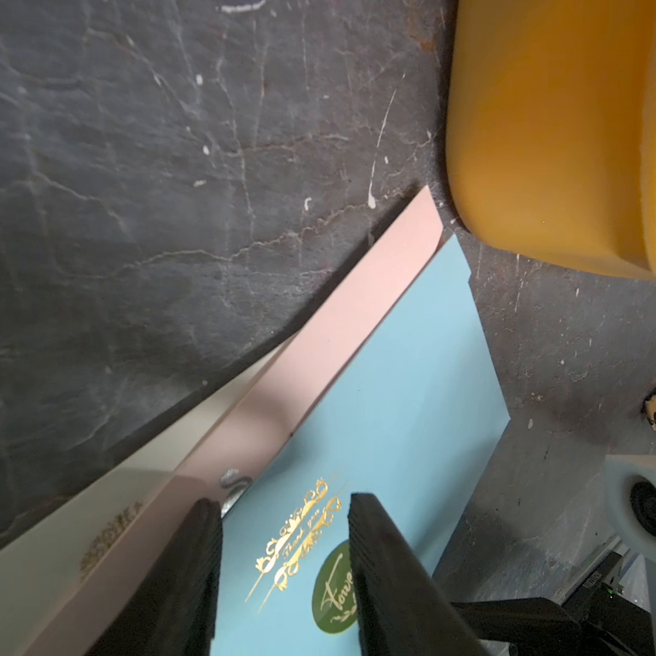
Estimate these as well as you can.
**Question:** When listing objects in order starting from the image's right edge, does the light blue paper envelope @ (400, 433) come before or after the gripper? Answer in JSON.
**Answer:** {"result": "before"}

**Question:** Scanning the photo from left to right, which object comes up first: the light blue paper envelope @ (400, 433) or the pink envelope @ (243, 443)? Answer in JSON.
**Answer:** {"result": "the pink envelope"}

